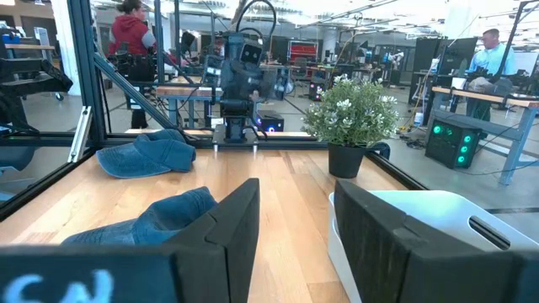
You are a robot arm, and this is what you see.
Please estimate the real-world length of the blue hat at (x=160, y=154), taking its longest visible dimension.
(1) 7.6 inches
(2) 12.4 inches
1
i need the depth for the blue hat at (x=160, y=154)
(1) 13.1 inches
(2) 42.5 inches
(3) 23.6 inches
(4) 7.3 inches
3
